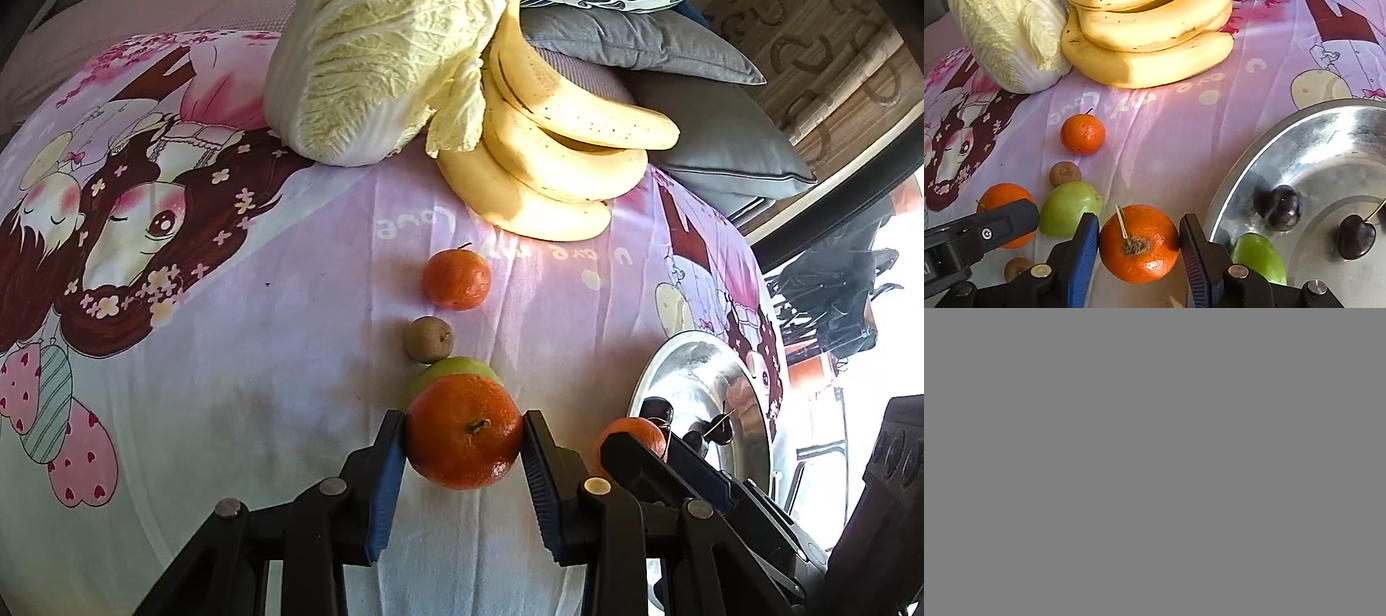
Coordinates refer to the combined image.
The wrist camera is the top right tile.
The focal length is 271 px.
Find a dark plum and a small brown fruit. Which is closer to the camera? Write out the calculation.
Dark plum: at (1281, 207), depth: about 14.2 cm
Small brown fruit: at (1065, 173), depth: about 20.9 cm
Compare the depths: 14.2 < 20.9
Closer to the camera: dark plum
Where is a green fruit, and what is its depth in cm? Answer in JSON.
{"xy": [1259, 257], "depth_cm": 12.8}
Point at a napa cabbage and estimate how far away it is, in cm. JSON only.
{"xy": [1008, 24], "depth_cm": 20.0}
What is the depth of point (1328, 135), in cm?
15.7
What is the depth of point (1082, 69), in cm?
25.7
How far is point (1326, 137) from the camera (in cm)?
15.8
